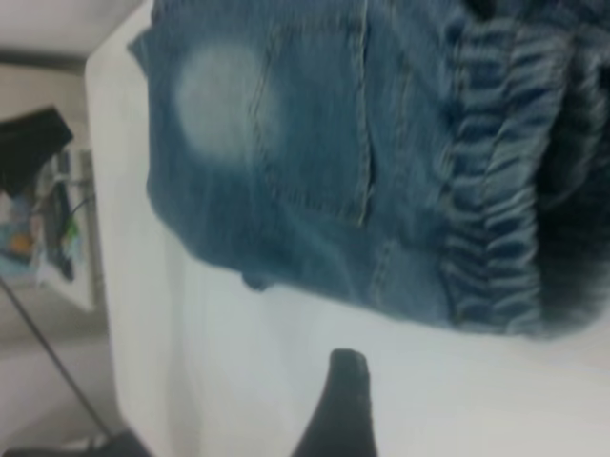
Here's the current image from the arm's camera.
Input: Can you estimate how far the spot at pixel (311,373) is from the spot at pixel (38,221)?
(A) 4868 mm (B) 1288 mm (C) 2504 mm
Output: (C)
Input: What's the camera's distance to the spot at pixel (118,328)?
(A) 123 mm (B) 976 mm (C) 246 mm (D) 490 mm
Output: (B)
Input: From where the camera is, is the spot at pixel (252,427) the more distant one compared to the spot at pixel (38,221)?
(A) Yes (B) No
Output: (B)
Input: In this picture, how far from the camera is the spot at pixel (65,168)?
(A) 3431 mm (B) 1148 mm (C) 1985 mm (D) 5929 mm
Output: (C)
